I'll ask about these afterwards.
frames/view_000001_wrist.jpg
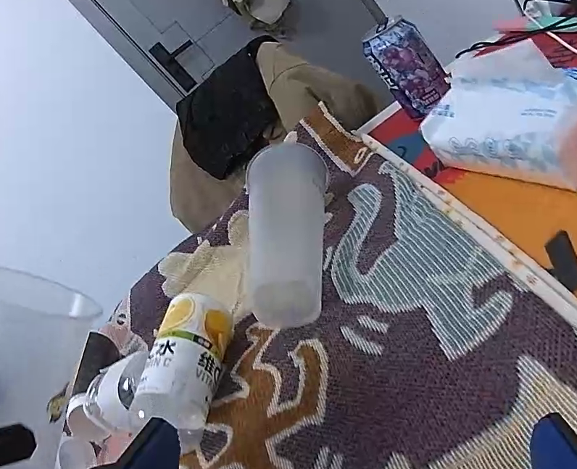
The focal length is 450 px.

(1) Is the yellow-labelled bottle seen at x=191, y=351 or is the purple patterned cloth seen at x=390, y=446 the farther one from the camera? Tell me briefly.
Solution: I'd go with the yellow-labelled bottle.
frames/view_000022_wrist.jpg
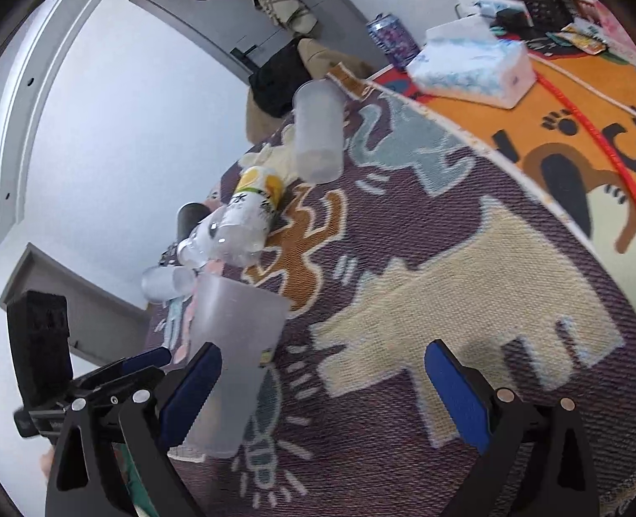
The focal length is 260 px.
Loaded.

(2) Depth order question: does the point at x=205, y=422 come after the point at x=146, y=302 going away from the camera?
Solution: no
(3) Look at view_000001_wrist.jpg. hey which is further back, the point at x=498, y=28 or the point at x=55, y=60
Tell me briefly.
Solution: The point at x=55, y=60, I'd say.
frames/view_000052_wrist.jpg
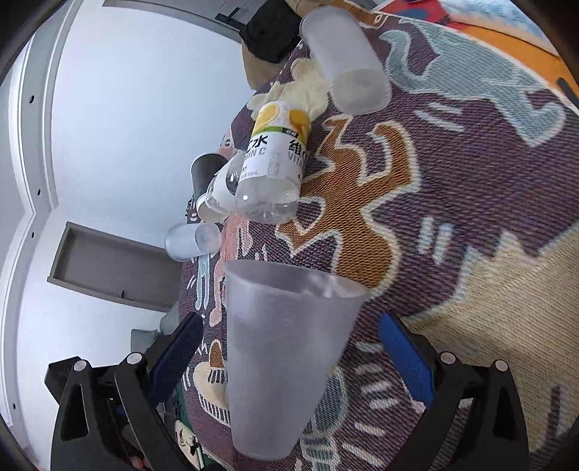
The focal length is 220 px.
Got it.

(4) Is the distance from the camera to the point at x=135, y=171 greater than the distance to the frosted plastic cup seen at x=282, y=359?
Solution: yes
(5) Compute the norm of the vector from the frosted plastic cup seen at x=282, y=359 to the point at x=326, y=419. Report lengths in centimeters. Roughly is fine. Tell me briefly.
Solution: approx 9 cm
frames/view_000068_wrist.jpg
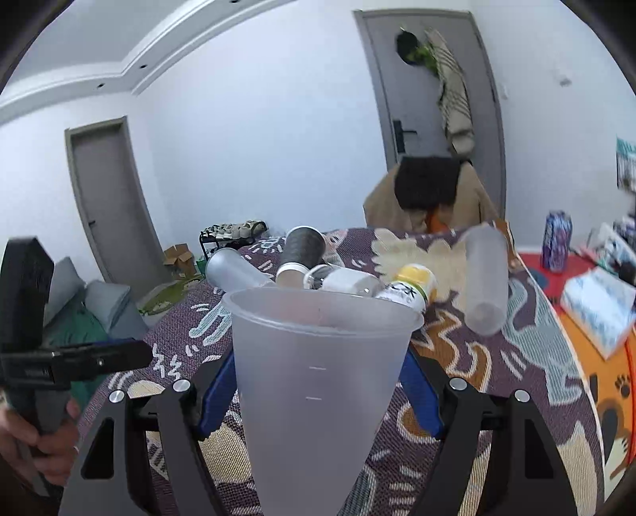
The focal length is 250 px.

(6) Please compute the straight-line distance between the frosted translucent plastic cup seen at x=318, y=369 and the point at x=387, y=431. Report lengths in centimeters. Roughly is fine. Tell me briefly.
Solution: Somewhere around 17 cm.
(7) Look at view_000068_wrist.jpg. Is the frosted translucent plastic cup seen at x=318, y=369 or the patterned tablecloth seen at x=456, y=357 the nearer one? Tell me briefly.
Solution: The frosted translucent plastic cup, it seems.
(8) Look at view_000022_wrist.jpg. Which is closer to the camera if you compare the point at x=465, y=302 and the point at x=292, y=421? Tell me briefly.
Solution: Closer: the point at x=465, y=302
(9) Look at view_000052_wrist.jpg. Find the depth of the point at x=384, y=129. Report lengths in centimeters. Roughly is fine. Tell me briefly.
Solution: It's about 15 cm away.
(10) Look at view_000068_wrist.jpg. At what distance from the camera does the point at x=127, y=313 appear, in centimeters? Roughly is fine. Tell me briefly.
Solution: Roughly 115 cm.
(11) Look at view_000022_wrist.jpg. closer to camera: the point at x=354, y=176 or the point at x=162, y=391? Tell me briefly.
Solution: The point at x=162, y=391.
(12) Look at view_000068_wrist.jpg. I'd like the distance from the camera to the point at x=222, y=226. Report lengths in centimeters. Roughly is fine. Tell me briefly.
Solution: I'd say 204 cm.
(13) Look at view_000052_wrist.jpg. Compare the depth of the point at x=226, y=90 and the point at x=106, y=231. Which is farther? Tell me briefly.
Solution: The point at x=106, y=231 is farther.
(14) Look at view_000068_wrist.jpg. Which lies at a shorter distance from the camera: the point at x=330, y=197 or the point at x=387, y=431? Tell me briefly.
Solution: The point at x=387, y=431 is in front.
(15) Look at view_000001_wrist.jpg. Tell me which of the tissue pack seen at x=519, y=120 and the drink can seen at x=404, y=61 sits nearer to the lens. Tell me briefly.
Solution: That would be the tissue pack.
